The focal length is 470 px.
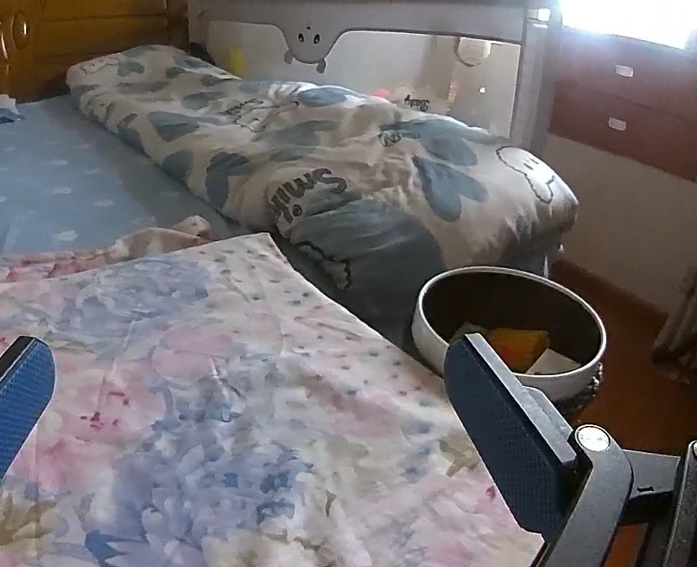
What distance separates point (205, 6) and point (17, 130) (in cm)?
125.9

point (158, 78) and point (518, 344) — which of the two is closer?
point (518, 344)

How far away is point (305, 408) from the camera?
1.151 feet

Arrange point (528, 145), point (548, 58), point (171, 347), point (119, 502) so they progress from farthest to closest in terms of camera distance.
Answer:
point (528, 145) → point (548, 58) → point (171, 347) → point (119, 502)

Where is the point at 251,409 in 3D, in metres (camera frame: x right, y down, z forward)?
(-0.069, 0.095, 0.342)

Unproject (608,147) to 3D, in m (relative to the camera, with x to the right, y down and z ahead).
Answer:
(1.017, -0.451, 1.564)

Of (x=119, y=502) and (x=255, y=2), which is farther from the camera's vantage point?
(x=255, y=2)

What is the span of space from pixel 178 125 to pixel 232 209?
1.460 ft

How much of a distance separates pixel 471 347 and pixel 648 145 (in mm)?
1774

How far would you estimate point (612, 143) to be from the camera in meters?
1.546

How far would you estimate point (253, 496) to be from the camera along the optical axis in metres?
0.274

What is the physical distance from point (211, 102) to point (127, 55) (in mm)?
938

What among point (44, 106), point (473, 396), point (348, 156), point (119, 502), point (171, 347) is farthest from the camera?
point (44, 106)

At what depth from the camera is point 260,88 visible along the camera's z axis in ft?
4.506

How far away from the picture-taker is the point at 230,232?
785 mm

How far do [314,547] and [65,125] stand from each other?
1.638 metres

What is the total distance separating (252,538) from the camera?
9.70 inches

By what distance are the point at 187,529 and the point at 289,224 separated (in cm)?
48.3

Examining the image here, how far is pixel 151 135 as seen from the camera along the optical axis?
1104 mm

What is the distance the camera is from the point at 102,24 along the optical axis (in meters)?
1.841

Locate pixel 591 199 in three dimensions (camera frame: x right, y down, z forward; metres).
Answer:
(0.977, -0.282, 1.690)

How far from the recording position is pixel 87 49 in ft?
6.048

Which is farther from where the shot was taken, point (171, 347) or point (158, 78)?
point (158, 78)
